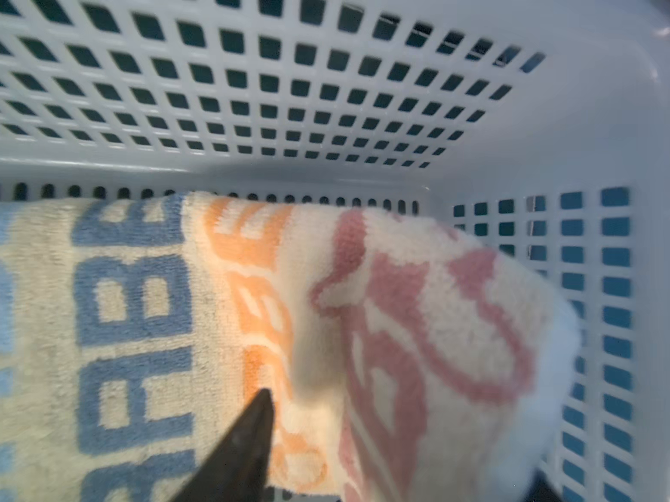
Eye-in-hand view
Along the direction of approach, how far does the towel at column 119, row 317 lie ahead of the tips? 1.1 in forward.
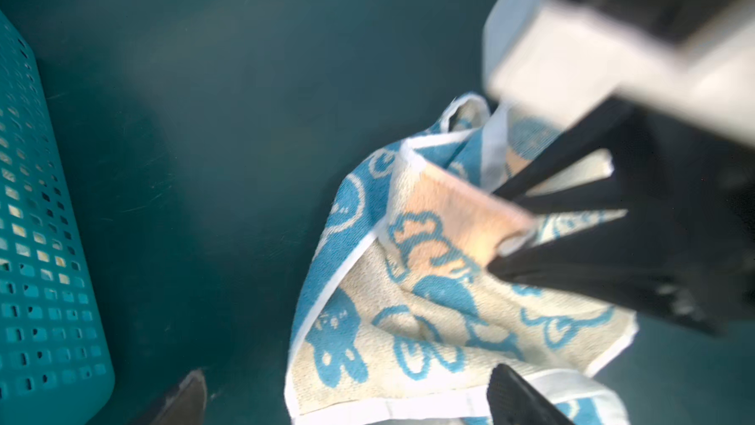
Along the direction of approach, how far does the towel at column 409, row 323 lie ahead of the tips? 2.7 in forward.
